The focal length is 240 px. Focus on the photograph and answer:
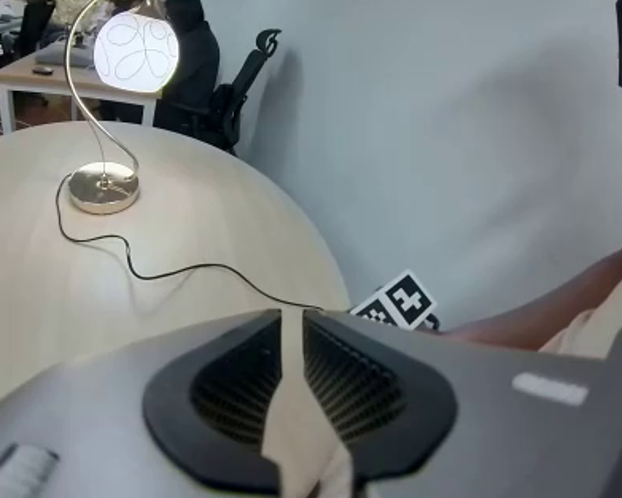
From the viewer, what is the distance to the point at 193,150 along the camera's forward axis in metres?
0.630

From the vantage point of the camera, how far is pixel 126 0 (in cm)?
84.3

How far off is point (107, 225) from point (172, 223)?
126 millimetres

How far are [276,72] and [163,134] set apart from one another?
1115 mm

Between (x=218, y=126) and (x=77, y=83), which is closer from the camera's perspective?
(x=77, y=83)

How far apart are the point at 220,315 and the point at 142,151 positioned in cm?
49.3

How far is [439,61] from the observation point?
0.571 meters

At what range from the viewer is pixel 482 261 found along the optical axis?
591 mm

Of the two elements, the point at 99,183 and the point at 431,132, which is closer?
the point at 99,183

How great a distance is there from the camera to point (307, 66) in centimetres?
106.4

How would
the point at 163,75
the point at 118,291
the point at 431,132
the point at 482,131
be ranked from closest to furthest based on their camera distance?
the point at 163,75
the point at 118,291
the point at 482,131
the point at 431,132

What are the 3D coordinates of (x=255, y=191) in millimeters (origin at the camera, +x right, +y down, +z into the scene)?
(-154, -157, 640)

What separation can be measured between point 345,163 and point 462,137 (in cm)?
46.6

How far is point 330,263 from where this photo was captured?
59.1 centimetres

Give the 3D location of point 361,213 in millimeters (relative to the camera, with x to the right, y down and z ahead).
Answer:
(195, -130, 905)

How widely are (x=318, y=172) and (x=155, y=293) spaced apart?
35.48 inches

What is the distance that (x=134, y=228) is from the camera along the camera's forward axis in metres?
0.385

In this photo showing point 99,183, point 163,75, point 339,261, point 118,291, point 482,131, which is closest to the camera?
point 163,75

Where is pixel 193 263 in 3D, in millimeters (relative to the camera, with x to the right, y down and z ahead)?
(-211, 32, 411)

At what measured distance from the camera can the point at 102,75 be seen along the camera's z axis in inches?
8.11

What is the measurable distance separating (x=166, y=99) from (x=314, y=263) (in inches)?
47.36

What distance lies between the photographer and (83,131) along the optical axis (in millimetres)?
440
